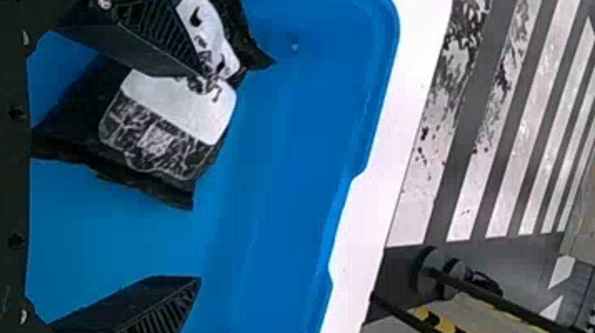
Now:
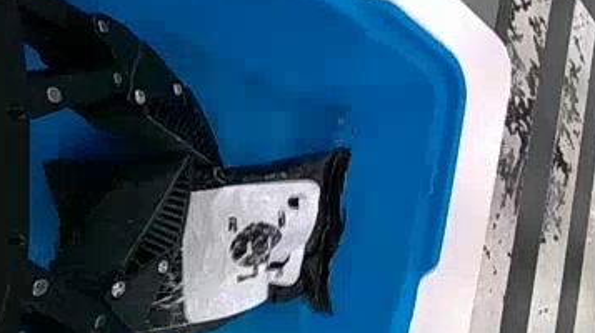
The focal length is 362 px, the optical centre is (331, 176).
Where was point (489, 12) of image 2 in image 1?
out of view
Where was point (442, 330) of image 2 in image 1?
[366, 223]
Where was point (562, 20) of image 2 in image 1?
out of view
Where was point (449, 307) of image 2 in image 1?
[373, 206]
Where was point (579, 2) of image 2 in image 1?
out of view
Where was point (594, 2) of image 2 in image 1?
out of view
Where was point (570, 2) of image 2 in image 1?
out of view
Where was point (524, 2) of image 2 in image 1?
out of view
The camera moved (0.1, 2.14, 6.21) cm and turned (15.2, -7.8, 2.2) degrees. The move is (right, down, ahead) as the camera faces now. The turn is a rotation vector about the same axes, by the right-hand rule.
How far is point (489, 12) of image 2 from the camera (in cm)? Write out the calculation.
In image 1: out of view, so can't triangulate
Depth: about 166.7 cm
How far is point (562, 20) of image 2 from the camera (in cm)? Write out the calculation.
In image 1: out of view, so can't triangulate
Depth: about 212.3 cm
